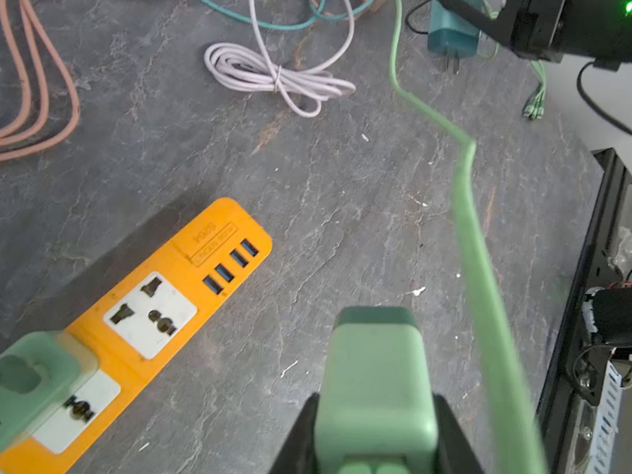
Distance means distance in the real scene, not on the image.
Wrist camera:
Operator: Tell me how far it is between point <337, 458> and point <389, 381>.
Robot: 0.7 in
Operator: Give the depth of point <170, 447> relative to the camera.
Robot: 9.3 in
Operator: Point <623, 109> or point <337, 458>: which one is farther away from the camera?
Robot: point <623, 109>
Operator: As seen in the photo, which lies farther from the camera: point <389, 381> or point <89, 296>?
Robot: point <89, 296>
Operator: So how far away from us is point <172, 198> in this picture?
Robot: 10.4 in
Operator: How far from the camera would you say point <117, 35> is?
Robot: 10.7 in
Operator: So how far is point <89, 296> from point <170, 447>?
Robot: 3.9 in
